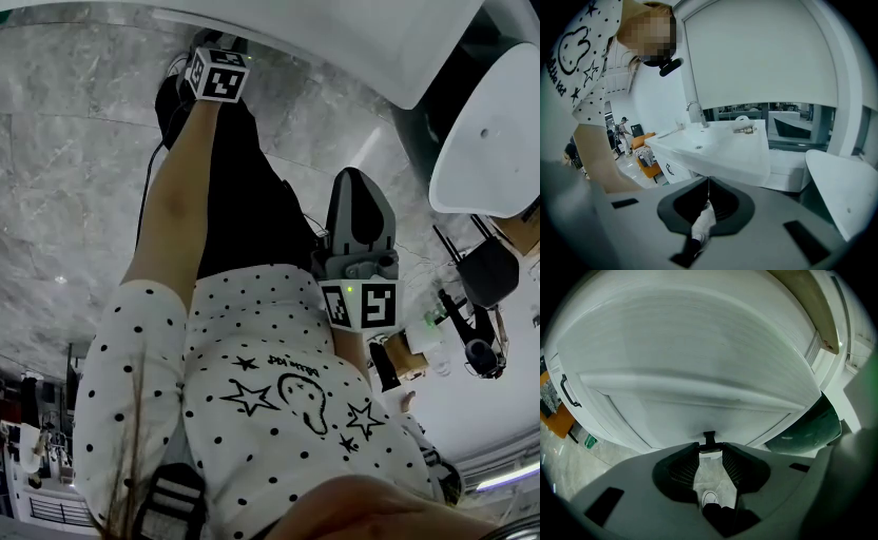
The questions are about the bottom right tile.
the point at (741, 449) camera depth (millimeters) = 71
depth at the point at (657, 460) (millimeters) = 49
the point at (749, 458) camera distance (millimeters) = 55
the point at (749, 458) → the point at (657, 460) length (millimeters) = 75
